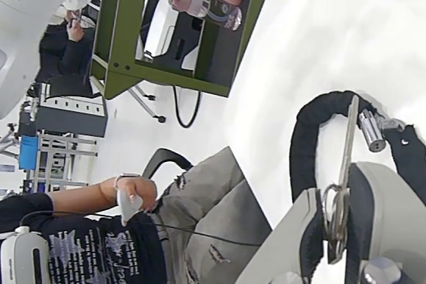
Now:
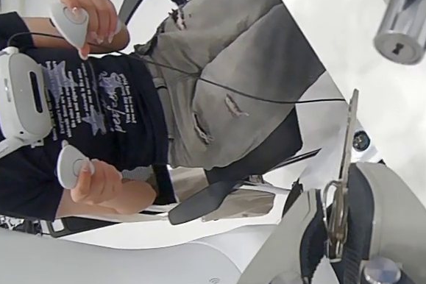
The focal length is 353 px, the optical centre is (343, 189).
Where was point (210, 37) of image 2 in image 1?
[202, 198]
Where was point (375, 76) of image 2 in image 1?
hidden
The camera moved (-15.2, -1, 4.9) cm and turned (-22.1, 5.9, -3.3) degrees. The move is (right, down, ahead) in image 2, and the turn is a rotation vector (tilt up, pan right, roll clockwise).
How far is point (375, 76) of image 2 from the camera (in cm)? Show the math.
Same point in image 1: hidden, so can't triangulate
Estimated depth ≈ 42.5 cm
